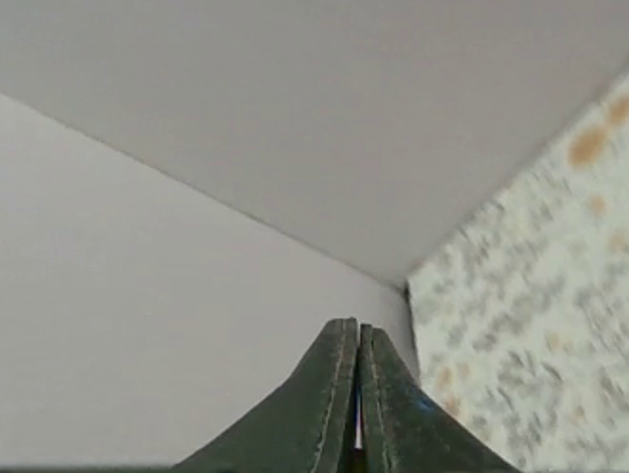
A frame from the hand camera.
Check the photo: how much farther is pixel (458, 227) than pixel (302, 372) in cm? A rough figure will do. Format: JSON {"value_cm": 63}
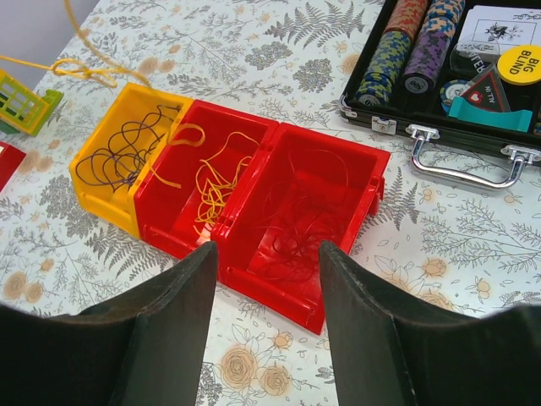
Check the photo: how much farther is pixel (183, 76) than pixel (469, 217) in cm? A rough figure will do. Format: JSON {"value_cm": 20}
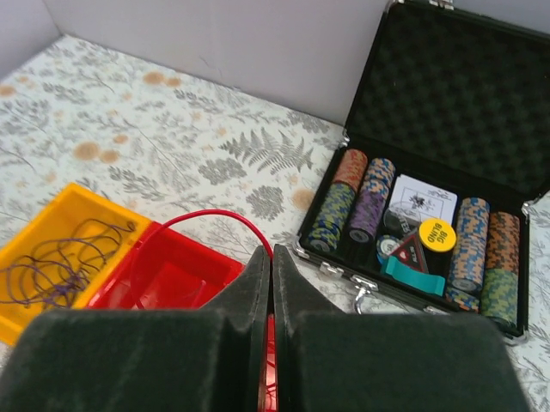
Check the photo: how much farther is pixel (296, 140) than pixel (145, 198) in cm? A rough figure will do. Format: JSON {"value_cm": 8}
